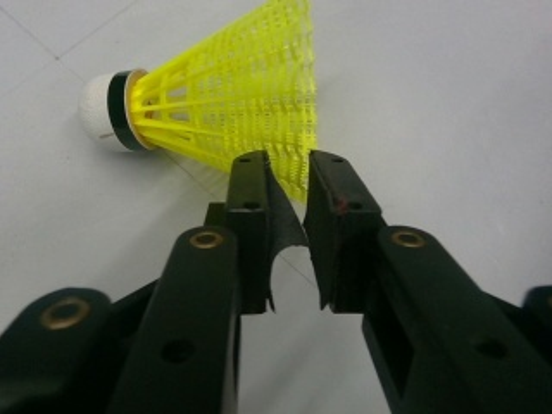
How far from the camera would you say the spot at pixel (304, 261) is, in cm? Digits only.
13.5
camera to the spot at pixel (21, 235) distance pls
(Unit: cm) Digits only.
12.6
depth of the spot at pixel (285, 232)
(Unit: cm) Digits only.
9.3
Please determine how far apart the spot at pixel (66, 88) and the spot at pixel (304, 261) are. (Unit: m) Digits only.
0.114
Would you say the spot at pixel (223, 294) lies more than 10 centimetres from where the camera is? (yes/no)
No
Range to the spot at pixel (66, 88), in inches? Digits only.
5.7
